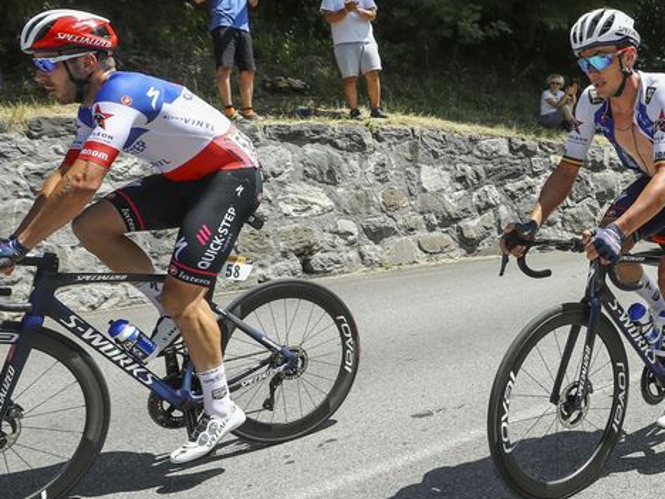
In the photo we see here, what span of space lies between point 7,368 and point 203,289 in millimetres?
853

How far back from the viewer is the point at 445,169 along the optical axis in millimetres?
10899

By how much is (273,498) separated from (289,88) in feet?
32.4

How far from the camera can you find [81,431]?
11.8 feet

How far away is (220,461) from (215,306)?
754 mm

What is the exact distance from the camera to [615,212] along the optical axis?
13.5 ft

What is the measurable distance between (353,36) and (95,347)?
26.2 feet

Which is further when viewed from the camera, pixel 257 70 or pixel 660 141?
pixel 257 70

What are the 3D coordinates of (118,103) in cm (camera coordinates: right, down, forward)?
(-87, -60, 345)

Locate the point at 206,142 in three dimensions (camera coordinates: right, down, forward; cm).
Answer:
(-56, -48, 377)

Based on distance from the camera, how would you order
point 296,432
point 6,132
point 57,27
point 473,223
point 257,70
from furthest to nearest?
point 257,70 > point 473,223 > point 6,132 > point 296,432 > point 57,27

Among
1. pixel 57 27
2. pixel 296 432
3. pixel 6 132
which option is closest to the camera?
pixel 57 27

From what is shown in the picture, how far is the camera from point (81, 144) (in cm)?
370

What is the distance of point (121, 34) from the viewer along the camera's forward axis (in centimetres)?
1317

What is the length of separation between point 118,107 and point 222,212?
0.65 m

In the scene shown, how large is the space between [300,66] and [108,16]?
315 centimetres

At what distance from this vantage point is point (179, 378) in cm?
392

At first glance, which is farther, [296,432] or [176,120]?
[296,432]

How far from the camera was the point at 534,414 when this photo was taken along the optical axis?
3.56m

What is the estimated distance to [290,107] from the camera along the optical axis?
1185cm

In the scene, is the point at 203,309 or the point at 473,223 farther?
the point at 473,223

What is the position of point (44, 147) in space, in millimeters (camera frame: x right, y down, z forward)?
(-2683, -959, 7918)

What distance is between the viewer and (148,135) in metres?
3.65
